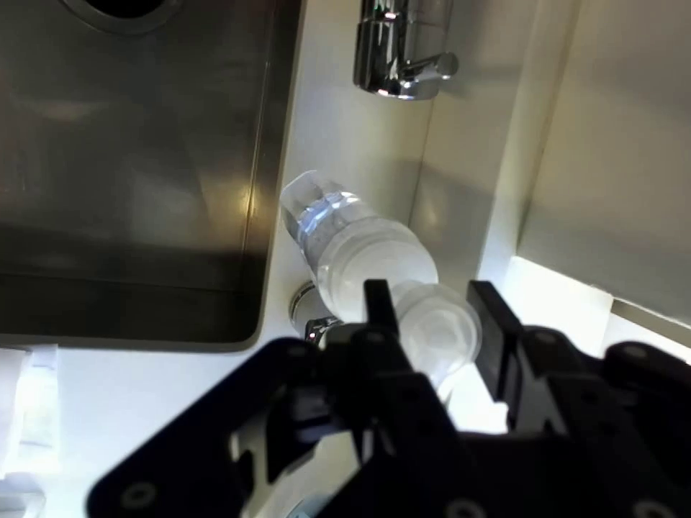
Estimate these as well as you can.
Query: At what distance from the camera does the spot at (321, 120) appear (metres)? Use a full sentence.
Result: The distance from the camera to the spot at (321, 120) is 0.355 m.
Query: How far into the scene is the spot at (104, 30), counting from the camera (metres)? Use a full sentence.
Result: From the viewpoint of this photo, the spot at (104, 30) is 0.452 m away.
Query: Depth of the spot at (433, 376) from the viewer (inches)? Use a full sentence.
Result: The spot at (433, 376) appears at a camera distance of 6.0 in.
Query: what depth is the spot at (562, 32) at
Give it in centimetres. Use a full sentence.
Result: In camera coordinates, the spot at (562, 32) has a depth of 27.8 cm.
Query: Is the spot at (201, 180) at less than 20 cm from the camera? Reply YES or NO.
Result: NO.
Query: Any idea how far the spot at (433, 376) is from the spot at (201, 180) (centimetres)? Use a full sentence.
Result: The actual distance between the spot at (433, 376) and the spot at (201, 180) is close to 40.2 cm.
